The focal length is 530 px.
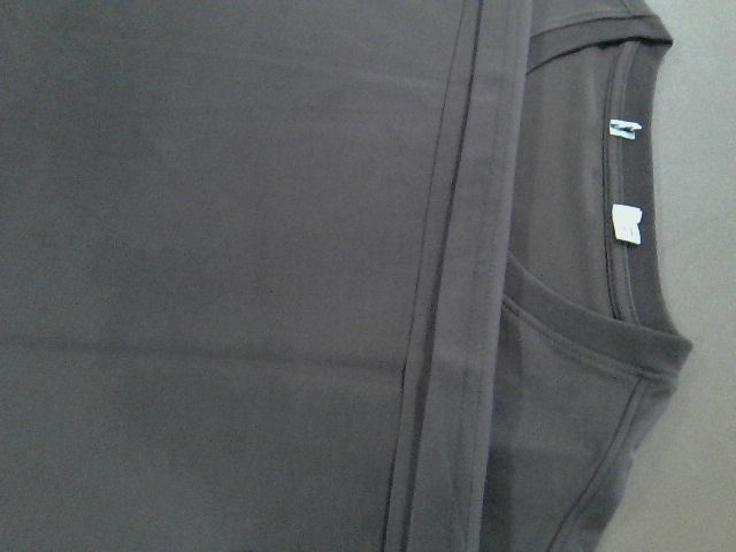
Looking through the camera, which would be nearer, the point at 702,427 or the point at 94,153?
the point at 702,427

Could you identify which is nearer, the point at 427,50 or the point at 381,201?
the point at 381,201

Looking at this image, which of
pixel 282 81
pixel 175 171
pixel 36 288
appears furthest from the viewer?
pixel 282 81

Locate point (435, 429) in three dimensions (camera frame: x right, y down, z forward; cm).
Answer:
(2.7, 6.4, 21.8)

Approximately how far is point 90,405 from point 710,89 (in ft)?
1.119

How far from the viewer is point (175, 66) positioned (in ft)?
0.933

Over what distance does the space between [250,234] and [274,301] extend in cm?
3.6

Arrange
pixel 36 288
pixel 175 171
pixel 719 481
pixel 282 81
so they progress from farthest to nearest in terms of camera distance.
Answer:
pixel 282 81 → pixel 175 171 → pixel 36 288 → pixel 719 481

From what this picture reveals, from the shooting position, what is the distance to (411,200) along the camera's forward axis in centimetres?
25.7

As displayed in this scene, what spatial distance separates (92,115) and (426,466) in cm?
23.6

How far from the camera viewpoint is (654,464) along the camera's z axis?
214 mm

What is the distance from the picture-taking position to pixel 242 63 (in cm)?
28.5

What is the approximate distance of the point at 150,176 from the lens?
0.260 metres

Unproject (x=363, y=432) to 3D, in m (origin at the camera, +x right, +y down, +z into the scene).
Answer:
(-0.002, 0.065, 0.218)

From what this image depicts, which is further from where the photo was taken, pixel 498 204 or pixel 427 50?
pixel 427 50

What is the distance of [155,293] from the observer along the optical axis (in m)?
0.238

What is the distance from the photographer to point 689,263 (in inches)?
9.71

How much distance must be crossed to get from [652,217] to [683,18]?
13.5 cm

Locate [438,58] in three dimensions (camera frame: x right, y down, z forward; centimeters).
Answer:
(3.8, -11.7, 28.8)

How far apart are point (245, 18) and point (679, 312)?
26.9 centimetres

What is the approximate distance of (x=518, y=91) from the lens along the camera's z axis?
0.280 metres

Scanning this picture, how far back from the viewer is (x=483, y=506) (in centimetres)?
20.8

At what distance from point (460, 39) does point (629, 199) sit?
0.411 ft
